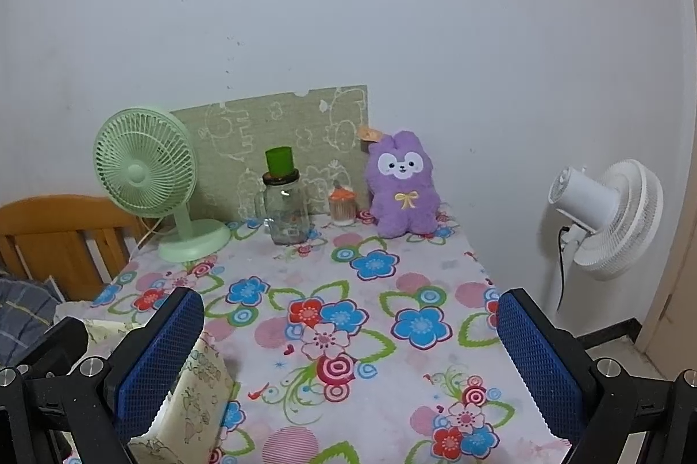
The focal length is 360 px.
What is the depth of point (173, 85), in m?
0.720
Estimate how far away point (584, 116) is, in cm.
75.0
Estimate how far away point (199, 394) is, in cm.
27.4
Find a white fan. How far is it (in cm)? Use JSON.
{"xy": [615, 212], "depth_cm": 61.1}
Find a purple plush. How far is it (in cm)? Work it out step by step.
Position in the image: (397, 173)
Edges: (370, 188), (432, 180)
Size in pixels = √((432 − 370)² + (188 − 180)²) = 63 px
Physical size ≈ 12.4 cm
Distance = focal length × physical size ÷ size in pixels = 360 × 12.4 ÷ 63 = 70.9 cm
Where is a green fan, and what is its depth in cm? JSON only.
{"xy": [145, 161], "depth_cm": 54.4}
